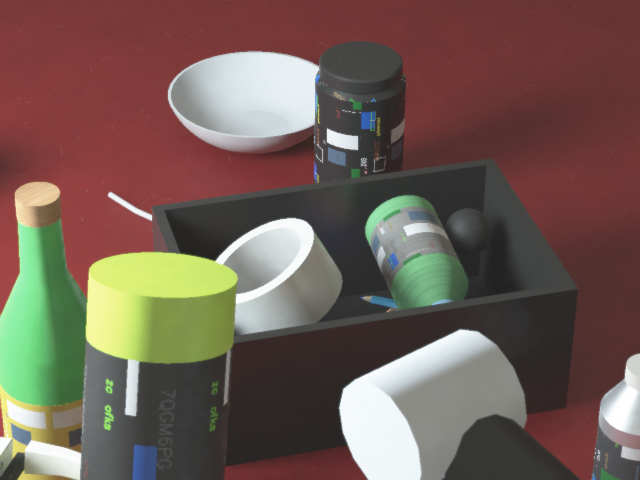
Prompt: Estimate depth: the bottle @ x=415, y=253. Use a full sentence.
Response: The bottle @ x=415, y=253 is at a depth of 1.6 metres.

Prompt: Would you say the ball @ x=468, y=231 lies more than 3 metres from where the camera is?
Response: No

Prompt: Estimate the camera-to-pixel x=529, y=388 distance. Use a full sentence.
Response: The z-distance from the camera to pixel x=529, y=388 is 1.6 metres.

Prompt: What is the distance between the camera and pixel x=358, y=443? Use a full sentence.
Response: The distance from the camera to pixel x=358, y=443 is 1.0 metres.

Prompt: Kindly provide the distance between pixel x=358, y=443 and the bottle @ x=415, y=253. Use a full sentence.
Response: distance from pixel x=358, y=443 to the bottle @ x=415, y=253 is roughly 0.6 metres

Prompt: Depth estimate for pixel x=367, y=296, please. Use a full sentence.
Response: Pixel x=367, y=296 lies at roughly 1.7 metres from the camera.

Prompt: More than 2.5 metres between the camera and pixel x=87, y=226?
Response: No

